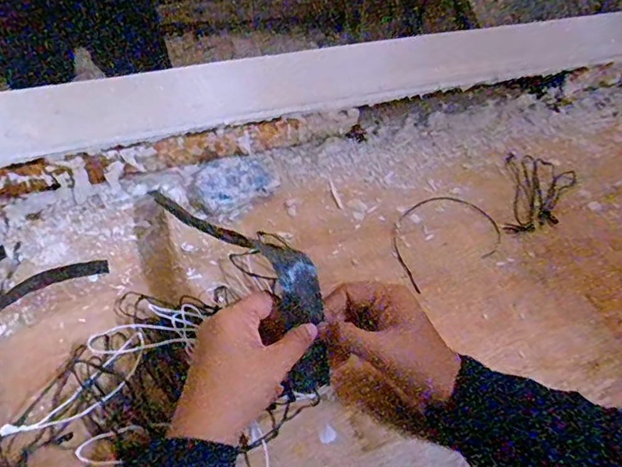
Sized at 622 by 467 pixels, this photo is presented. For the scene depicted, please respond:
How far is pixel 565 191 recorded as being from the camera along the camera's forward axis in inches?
24.29

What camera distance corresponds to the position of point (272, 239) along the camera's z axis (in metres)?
0.510

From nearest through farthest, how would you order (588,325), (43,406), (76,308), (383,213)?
(43,406), (76,308), (588,325), (383,213)

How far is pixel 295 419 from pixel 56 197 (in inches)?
13.87

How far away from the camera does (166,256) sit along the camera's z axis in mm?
482

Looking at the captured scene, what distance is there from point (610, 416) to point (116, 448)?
14.52 inches

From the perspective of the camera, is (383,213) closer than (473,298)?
No

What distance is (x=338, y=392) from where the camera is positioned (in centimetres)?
39.5

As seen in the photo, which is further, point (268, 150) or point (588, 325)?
point (268, 150)

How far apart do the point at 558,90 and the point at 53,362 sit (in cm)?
77.2

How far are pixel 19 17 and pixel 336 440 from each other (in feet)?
3.999

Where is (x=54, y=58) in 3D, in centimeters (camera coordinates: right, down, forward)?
(-63.6, -43.2, 117.3)

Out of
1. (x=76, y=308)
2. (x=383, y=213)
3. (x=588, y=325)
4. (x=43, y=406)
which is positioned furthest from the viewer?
(x=383, y=213)

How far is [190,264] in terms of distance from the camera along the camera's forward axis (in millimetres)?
479

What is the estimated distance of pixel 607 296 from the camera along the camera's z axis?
1.672 feet

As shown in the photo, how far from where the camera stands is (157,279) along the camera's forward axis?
461 mm

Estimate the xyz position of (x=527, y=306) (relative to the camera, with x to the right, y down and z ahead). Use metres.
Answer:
(0.214, 0.072, 0.486)

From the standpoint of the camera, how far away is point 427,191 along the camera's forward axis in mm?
592

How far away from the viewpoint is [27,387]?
1.232ft

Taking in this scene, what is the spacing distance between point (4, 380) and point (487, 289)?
1.457 feet

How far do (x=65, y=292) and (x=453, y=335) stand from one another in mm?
362

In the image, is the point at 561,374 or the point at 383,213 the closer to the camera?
the point at 561,374

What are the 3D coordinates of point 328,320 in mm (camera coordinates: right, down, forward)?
(13, 65, 366)
